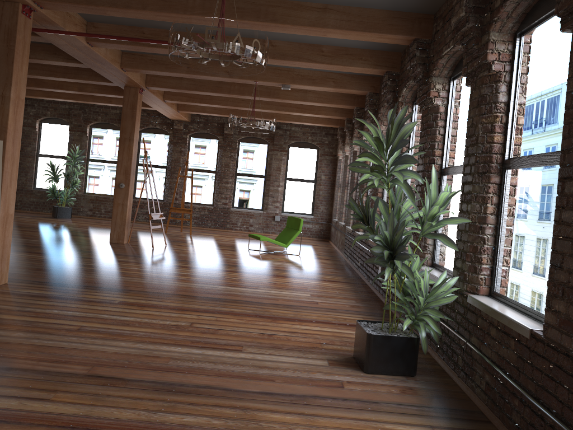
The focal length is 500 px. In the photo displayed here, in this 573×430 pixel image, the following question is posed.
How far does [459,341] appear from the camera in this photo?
3884 millimetres

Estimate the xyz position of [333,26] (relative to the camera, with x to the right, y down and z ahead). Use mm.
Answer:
(510, -1784, 5347)

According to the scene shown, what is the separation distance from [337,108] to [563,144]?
8.70 m

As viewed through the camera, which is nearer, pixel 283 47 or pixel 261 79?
pixel 283 47

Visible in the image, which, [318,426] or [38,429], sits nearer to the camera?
[38,429]

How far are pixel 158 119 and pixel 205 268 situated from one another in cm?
785

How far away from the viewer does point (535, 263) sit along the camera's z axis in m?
3.19

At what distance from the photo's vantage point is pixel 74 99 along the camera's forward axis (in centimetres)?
1264

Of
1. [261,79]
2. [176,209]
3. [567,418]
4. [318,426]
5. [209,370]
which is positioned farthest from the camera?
[176,209]

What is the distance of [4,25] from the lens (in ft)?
17.5

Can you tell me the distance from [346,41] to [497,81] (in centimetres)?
312

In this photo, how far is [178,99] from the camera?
11.2m

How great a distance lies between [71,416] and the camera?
8.90 ft

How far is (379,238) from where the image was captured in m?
3.70

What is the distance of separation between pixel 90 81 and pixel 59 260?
405 centimetres

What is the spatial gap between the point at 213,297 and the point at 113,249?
148 inches

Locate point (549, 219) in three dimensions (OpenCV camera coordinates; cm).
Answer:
(163, 17, 306)

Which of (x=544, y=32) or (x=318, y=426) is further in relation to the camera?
(x=544, y=32)

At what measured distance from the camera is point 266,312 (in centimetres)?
540

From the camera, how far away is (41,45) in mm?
8249

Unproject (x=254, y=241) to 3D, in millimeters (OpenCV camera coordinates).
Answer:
(-797, 1248, 12499)

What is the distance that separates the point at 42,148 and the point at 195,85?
7.42m

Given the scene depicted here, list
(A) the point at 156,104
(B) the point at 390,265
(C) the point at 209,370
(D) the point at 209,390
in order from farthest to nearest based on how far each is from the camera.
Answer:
(A) the point at 156,104, (B) the point at 390,265, (C) the point at 209,370, (D) the point at 209,390
